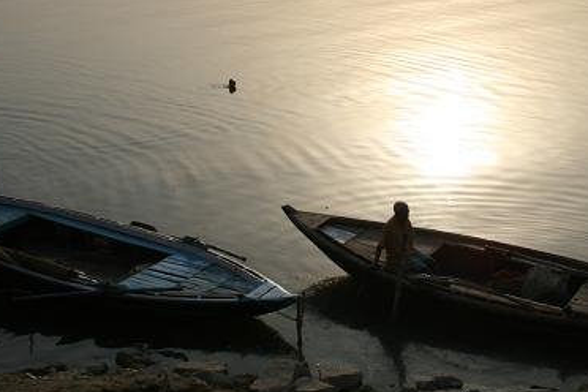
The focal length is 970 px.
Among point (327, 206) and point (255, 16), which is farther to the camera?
point (255, 16)

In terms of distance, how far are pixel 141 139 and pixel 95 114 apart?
294 centimetres

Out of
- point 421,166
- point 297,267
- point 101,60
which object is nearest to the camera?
point 297,267

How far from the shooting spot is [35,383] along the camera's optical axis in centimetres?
1205

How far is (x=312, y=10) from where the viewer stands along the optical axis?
45.8 metres

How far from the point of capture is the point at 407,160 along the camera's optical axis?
78.5 feet

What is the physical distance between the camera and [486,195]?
2169 cm

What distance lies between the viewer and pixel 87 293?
16.1m

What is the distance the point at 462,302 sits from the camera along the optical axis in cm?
1559

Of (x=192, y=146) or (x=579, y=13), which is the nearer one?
(x=192, y=146)

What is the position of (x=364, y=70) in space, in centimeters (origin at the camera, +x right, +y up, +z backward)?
(242, 431, -3336)

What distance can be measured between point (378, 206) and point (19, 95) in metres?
14.8

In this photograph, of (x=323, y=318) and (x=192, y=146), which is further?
(x=192, y=146)

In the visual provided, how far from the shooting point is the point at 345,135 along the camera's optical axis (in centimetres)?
2627

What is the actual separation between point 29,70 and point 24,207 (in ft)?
55.0

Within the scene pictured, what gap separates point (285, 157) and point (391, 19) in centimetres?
1982

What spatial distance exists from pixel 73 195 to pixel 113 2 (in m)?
27.1

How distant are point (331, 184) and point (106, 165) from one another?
5.68 meters

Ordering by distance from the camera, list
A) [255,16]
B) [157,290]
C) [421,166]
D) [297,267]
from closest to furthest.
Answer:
[157,290] → [297,267] → [421,166] → [255,16]

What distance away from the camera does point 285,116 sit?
28496 mm

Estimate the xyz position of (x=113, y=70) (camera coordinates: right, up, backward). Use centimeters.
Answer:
(-606, 424, -3405)

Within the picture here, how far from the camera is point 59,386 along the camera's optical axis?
11.9 m

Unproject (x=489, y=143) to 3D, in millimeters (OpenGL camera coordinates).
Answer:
(5116, 1400, -25130)
